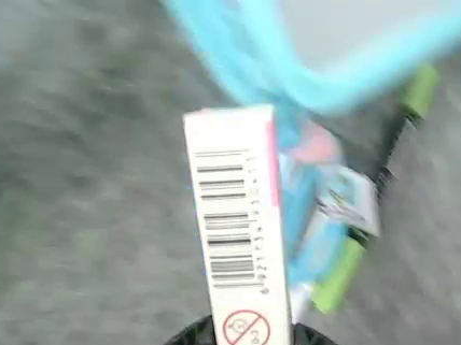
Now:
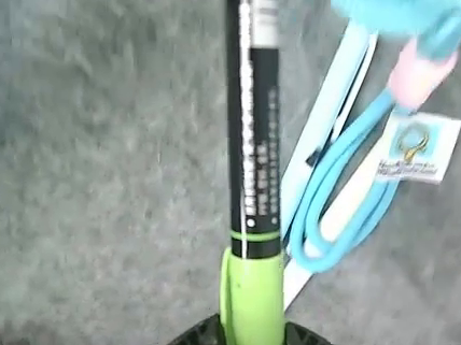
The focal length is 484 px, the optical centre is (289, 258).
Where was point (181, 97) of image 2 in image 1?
[159, 157]
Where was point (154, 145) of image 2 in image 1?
[133, 196]
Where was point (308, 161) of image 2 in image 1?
hidden
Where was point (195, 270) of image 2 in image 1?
[164, 311]
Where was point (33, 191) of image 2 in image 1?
[18, 239]
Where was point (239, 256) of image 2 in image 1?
moved
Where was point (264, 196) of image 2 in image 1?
moved
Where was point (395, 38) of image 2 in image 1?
[332, 114]
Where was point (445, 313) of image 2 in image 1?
out of view
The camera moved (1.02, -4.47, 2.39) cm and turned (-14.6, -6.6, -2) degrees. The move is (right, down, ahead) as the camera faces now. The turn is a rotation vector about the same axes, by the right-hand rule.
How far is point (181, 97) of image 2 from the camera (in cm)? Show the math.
Match in image 1: (159, 157)
Lens distortion: small
Corrected for the turn = (159, 157) rotated by (14.6, 6.6, 2) degrees = (214, 18)
Disparity in y = 18 - 97 = -79 px
Pixels from centre = 18 - 258 = -240 px
Depth = (focal length * move down - pixels from centre * move ahead) / disparity = (484 * (-4.47) - (-240) * 2.39) / (-79) = (-2163.48 - (-573.6)) / (-79) = -1589.88 / (-79) = 20.1 cm
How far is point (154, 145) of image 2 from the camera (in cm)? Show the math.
Match in image 1: (133, 196)
Lens distortion: small
Corrected for the turn = (133, 196) rotated by (14.6, 6.6, 2) degrees = (189, 63)
Disparity in y = 63 - 145 = -82 px
Pixels from centre = 63 - 258 = -195 px
Depth = (focal length * move down - pixels from centre * move ahead) / disparity = (484 * (-4.47) - (-195) * 2.39) / (-82) = (-2163.48 - (-466.05)) / (-82) = -1697.43 / (-82) = 20.7 cm
